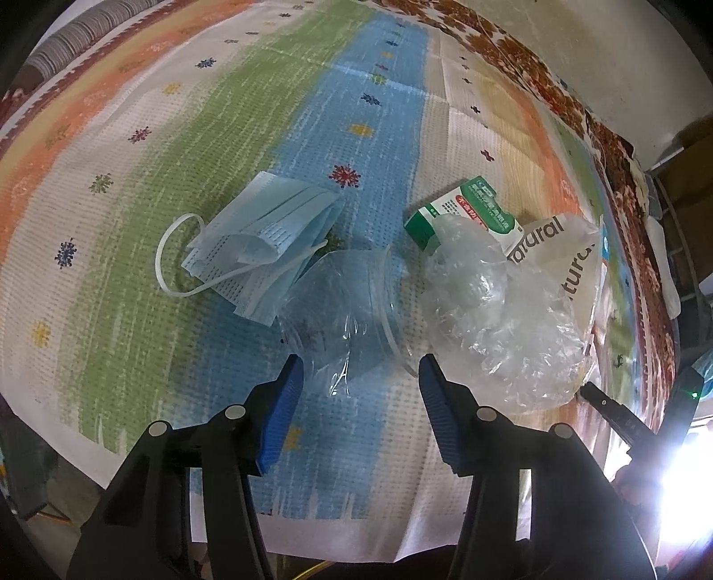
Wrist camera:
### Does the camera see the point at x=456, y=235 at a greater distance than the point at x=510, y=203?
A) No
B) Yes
A) No

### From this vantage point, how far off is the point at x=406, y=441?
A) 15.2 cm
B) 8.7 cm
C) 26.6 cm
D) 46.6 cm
A) 15.2 cm

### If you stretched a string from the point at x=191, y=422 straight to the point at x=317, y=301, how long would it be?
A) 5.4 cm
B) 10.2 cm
B) 10.2 cm

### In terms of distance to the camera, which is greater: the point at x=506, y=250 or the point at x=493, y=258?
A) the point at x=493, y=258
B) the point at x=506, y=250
B) the point at x=506, y=250

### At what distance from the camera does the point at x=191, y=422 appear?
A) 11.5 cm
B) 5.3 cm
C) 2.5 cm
A) 11.5 cm

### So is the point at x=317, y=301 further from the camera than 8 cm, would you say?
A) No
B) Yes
B) Yes

